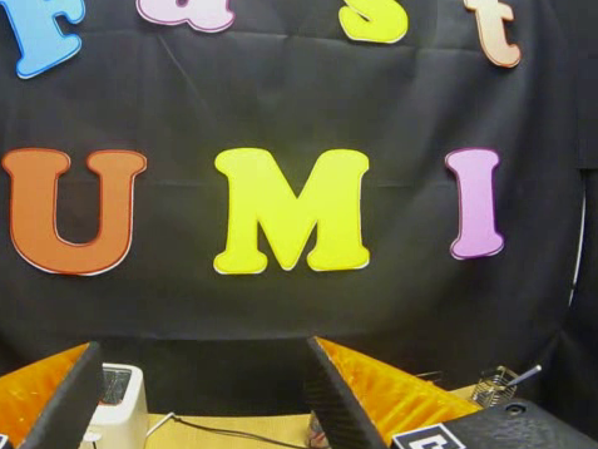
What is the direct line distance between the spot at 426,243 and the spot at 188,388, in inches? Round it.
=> 22 in
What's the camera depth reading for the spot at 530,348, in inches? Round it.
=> 36 in
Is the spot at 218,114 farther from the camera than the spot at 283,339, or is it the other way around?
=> the spot at 283,339
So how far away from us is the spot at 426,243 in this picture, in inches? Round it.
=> 30 in
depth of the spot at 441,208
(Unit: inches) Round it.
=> 29 in
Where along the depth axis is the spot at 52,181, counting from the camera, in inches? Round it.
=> 22 in
